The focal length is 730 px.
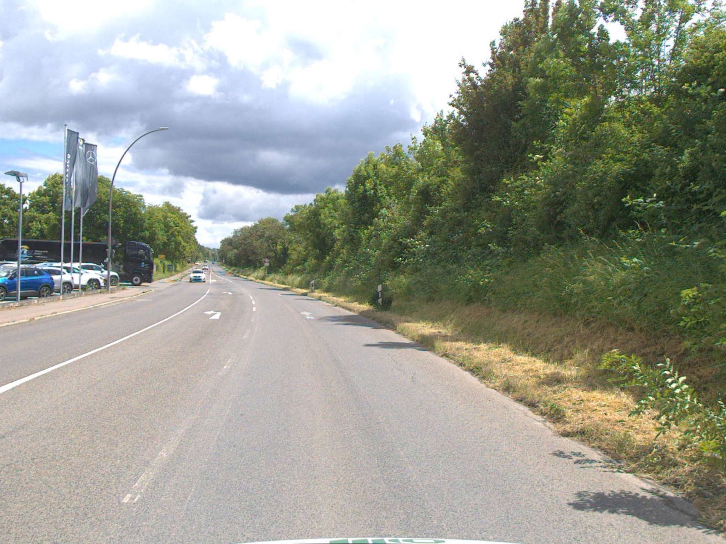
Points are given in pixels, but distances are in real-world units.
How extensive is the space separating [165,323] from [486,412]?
588 inches

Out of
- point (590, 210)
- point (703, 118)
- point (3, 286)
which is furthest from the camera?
point (3, 286)

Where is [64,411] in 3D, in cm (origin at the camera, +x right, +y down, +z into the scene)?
(-316, 141, 771)

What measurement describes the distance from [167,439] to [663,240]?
770cm

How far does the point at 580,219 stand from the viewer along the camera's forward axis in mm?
15109

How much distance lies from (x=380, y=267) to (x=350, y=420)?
2785 cm

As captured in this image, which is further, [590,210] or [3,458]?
[590,210]

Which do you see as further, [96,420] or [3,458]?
[96,420]

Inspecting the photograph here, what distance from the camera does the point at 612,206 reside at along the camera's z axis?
44.8 feet

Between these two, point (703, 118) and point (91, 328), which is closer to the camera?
point (703, 118)

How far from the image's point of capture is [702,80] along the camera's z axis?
13.6 metres

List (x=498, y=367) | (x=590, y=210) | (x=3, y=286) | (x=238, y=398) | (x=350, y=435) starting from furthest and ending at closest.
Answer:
(x=3, y=286) > (x=590, y=210) > (x=498, y=367) > (x=238, y=398) > (x=350, y=435)

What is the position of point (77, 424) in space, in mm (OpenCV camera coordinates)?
(-2797, 1423, 7140)

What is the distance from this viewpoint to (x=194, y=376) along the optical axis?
1043cm

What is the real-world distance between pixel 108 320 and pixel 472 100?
12958mm

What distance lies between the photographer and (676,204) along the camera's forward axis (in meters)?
11.3

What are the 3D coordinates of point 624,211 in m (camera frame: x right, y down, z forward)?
(4.79, -1.06, 13.50)

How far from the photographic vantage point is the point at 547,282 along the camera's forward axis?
1389 centimetres

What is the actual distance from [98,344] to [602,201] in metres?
10.5

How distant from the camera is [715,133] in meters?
10.8

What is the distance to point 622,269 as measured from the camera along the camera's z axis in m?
10.9

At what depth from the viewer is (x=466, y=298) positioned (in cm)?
2001

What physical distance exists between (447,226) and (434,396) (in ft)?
61.3
